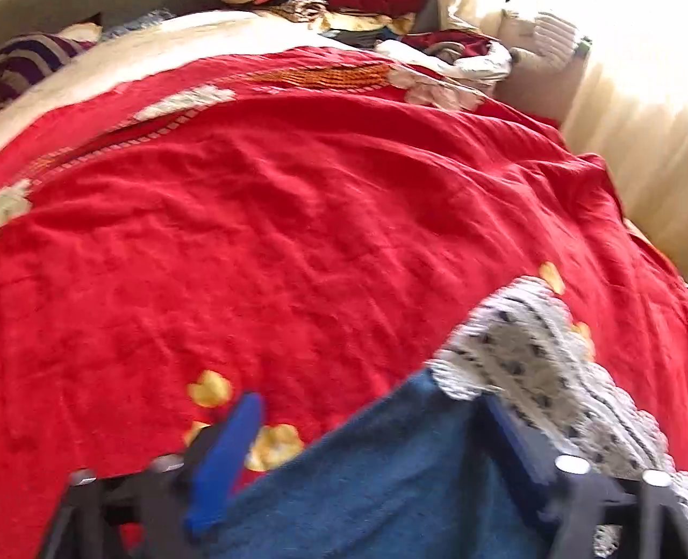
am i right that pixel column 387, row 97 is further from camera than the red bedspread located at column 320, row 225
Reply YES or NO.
YES

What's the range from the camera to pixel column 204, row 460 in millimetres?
Around 67mm

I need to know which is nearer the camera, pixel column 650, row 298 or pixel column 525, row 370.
Pixel column 525, row 370

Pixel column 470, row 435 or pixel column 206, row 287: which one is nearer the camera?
Pixel column 470, row 435

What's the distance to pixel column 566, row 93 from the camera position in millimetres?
Around 971mm

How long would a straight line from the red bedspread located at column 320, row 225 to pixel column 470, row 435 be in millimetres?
Around 123mm

